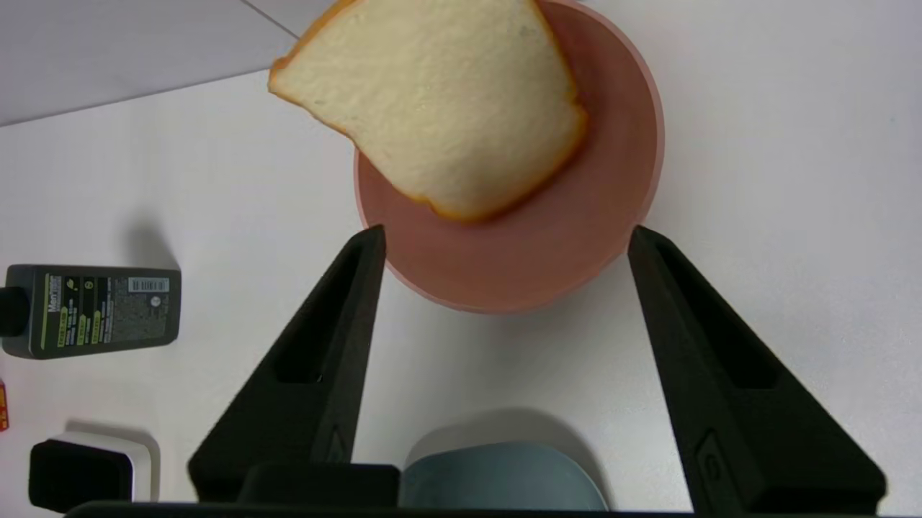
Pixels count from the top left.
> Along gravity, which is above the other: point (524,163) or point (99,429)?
point (524,163)
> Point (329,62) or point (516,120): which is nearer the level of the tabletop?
point (516,120)
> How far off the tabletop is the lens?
281mm
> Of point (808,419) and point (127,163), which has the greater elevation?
point (808,419)
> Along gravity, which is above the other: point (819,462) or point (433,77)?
point (819,462)
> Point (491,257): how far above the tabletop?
39mm
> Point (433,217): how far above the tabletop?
38mm
